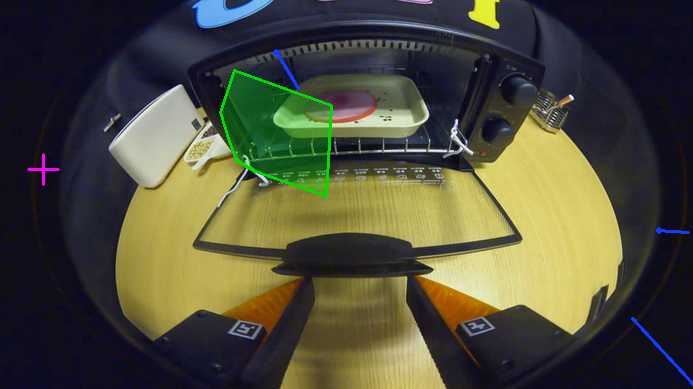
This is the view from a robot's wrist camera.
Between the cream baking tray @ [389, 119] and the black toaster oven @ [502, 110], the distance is 0.127 m.
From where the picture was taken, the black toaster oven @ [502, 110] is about 0.151 m away.
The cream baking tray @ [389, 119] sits 0.184 m from the camera.
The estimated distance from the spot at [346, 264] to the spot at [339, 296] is 0.054 m.
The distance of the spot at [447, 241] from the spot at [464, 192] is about 0.081 m.
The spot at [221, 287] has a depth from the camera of 0.184 m.
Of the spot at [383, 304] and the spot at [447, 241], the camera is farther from the spot at [447, 241].
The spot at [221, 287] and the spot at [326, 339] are 0.138 m apart.
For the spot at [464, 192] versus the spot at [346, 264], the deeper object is the spot at [464, 192].
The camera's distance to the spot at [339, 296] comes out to 0.172 m.
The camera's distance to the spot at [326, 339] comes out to 0.145 m.
